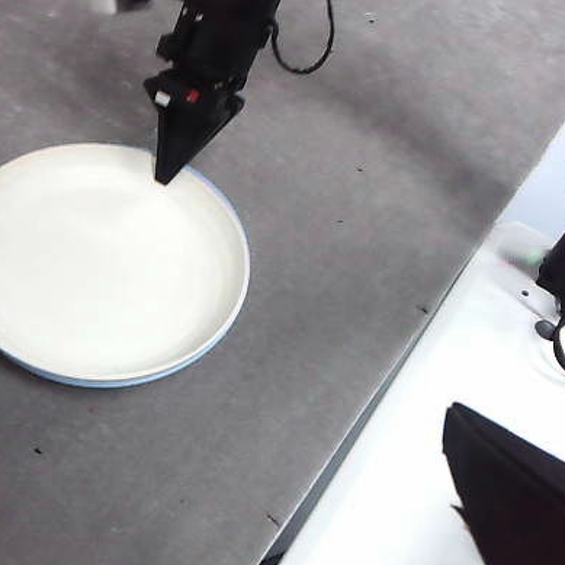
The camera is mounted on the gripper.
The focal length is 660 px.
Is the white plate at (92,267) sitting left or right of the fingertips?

left

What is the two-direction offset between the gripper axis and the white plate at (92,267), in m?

left 0.087 m and down 0.109 m

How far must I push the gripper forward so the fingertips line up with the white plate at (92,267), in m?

0.374 m

